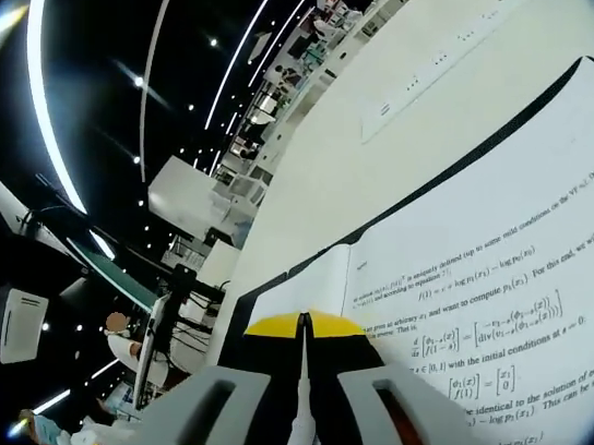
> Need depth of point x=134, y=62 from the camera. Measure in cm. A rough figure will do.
175
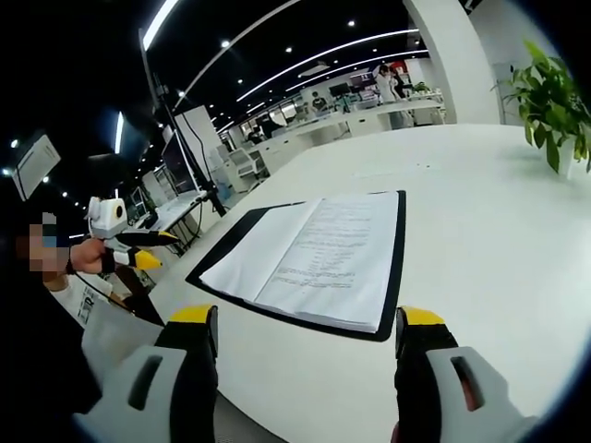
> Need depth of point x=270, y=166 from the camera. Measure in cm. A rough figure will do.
300
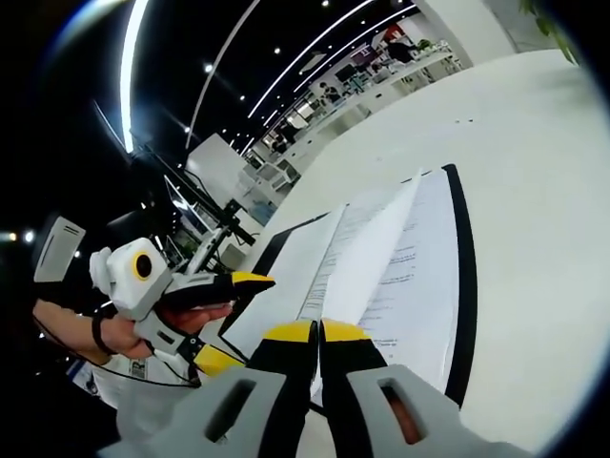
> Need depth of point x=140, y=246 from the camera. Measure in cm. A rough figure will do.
14
